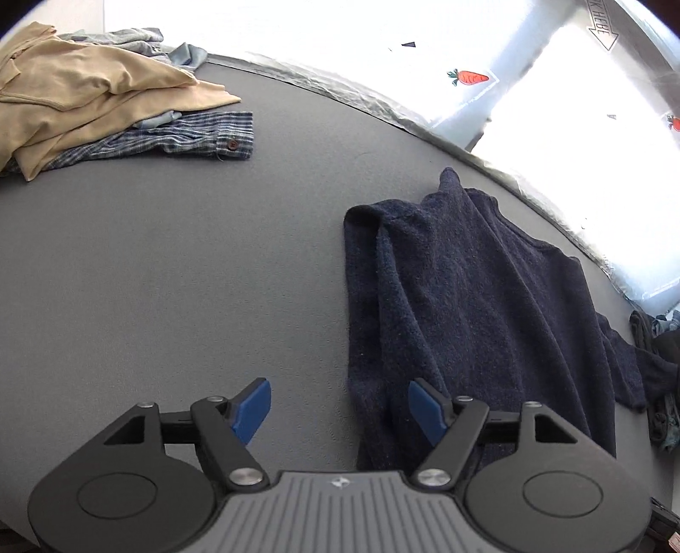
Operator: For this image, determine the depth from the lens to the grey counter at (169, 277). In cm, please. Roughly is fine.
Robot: 24 cm.
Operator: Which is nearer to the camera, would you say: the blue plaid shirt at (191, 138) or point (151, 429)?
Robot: Point (151, 429).
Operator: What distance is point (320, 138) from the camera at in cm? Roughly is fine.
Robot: 42 cm.
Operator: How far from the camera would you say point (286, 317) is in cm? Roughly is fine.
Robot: 26 cm.
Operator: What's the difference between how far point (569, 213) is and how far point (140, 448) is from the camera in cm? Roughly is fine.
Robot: 52 cm.
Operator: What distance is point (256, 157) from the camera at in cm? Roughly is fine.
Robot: 35 cm.
